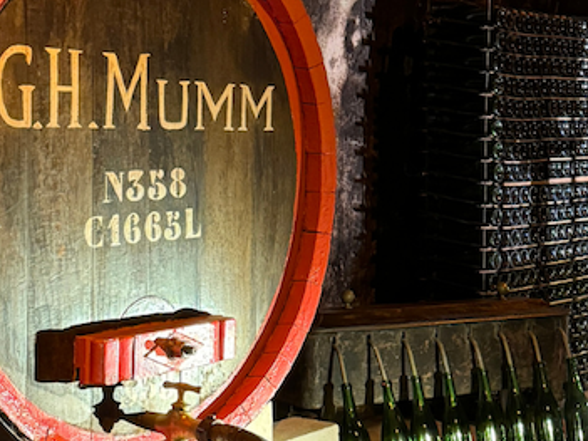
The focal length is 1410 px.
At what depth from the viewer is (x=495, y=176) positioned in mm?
5088

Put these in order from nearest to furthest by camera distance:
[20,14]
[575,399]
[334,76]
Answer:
[20,14] → [575,399] → [334,76]

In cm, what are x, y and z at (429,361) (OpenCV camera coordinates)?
(38, 39, 392)

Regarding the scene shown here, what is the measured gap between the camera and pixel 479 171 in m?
5.04

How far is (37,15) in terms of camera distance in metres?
2.19

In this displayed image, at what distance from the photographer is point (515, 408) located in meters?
4.00

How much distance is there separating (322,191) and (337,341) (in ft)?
3.68

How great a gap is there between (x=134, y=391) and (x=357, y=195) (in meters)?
2.77

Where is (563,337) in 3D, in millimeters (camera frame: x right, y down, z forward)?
(808, 353, 4182)

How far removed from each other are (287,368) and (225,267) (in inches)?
10.5

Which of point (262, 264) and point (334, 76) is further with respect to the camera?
point (334, 76)

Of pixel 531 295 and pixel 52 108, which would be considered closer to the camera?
pixel 52 108

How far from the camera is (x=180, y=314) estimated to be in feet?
8.03

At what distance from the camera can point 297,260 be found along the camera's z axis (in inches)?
106

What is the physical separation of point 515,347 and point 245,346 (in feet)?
5.42

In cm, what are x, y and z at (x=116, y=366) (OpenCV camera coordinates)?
(-27, 22, 223)

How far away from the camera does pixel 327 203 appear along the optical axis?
2.70 m

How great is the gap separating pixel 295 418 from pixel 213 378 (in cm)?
79

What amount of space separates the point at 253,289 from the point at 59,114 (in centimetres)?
56

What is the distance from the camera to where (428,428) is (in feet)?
12.5

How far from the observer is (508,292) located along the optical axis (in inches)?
203

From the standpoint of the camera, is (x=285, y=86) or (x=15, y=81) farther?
(x=285, y=86)

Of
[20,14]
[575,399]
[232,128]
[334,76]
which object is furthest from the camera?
[334,76]
